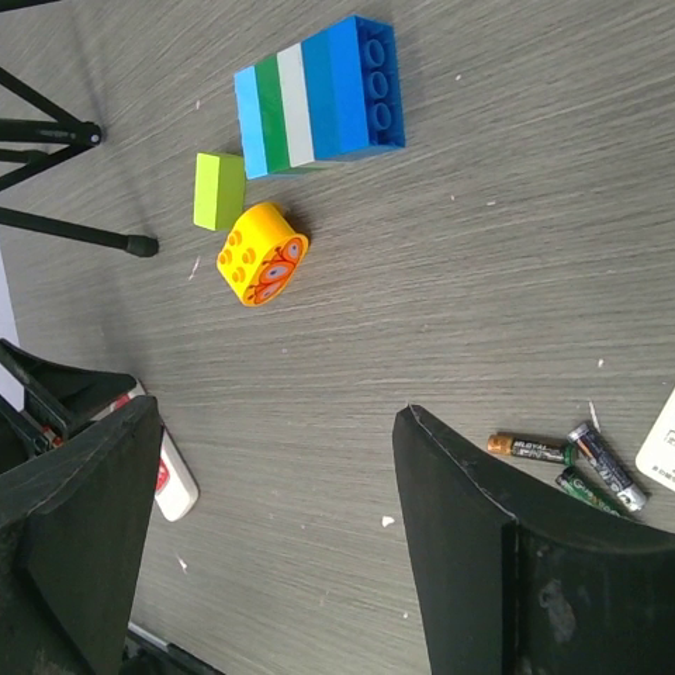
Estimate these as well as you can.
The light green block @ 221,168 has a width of 0.033 metres.
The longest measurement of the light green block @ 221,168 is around 0.051 metres.
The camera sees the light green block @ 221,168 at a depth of 0.408 metres.
